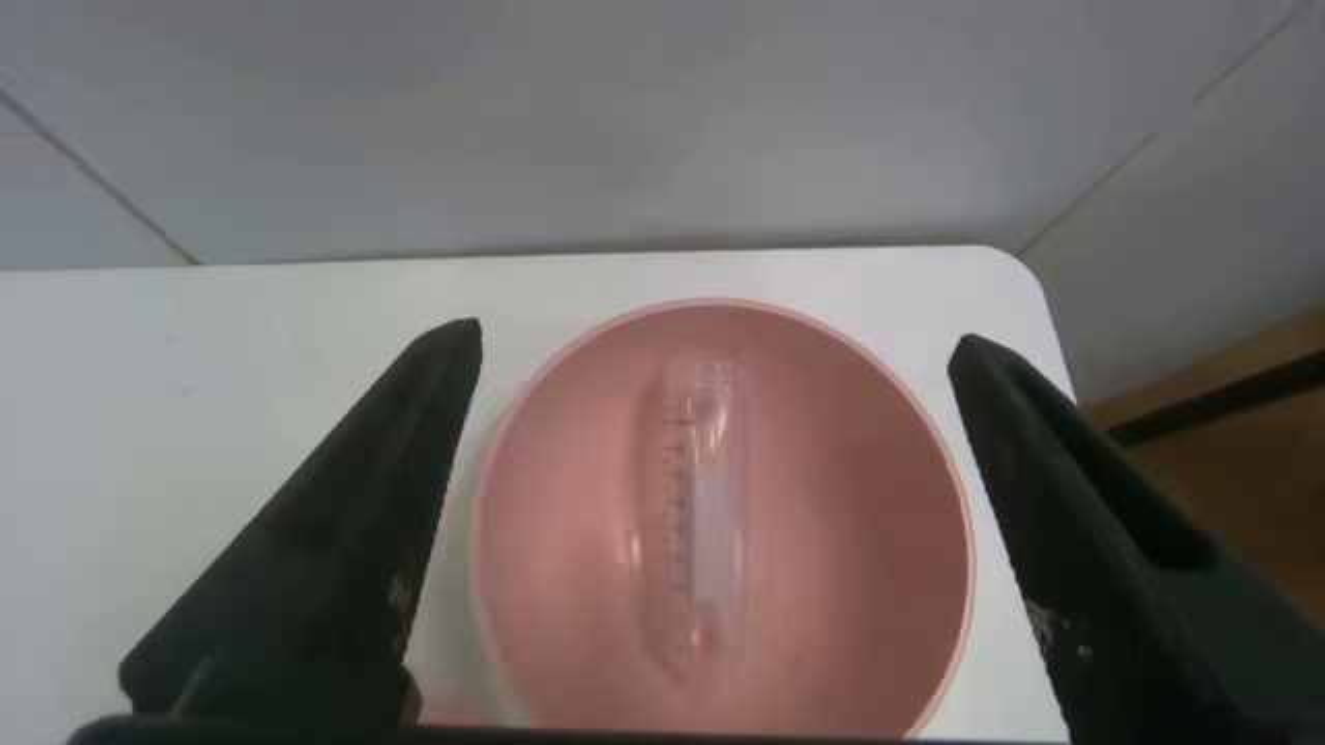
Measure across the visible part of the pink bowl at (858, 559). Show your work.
Actual size ~ 14.6 cm
Opposite edges: (476, 509), (966, 522)
Size in the image = sqrt((966 - 476)**2 + (522 - 509)**2) = 490 px
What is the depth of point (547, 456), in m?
0.221
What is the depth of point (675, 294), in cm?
30.1
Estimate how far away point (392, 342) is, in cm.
28.2
